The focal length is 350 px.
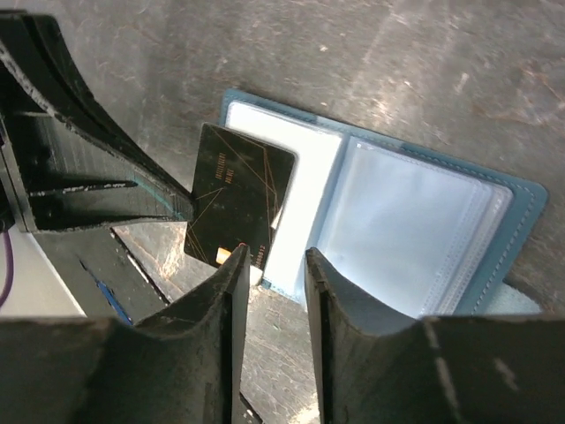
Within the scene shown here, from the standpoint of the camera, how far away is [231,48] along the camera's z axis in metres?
0.197

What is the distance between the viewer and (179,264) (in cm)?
26.2

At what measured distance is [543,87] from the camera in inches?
4.90

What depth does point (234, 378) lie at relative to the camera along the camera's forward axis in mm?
106

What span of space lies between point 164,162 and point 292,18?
132 mm

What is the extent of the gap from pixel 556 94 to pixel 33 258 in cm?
49.6

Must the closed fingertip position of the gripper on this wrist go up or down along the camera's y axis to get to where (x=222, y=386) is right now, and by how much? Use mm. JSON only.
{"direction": "down", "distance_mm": 24}

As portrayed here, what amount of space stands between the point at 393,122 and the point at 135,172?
0.132m

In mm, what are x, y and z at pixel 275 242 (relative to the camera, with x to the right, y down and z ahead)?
(-3, 16, 189)

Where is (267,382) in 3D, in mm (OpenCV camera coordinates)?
(-9, 114, 233)

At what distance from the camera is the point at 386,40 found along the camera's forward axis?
0.151 metres

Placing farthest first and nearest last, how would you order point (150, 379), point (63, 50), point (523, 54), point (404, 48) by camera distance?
point (63, 50) > point (404, 48) > point (523, 54) > point (150, 379)

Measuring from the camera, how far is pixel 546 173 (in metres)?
0.129

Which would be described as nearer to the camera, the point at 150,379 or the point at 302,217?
the point at 150,379

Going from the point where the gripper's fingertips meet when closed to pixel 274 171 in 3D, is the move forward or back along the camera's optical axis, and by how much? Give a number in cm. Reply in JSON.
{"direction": "forward", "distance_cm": 2.8}

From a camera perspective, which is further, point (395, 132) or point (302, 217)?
point (302, 217)

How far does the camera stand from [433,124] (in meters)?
0.147

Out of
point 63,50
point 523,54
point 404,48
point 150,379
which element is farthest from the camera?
point 63,50

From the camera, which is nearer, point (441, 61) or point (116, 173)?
point (441, 61)

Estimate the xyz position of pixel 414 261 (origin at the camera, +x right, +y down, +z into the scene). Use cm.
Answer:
(5.8, 2.1, 15.1)

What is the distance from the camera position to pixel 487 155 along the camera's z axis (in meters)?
0.138

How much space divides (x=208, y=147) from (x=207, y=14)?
0.081 meters

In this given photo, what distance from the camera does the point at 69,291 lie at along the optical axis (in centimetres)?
37.0

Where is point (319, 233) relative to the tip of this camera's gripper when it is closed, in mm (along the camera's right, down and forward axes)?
(21, -7, 26)

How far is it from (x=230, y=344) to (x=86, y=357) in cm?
6.9

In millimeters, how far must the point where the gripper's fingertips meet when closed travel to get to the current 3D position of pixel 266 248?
43

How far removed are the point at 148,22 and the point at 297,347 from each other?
234 millimetres
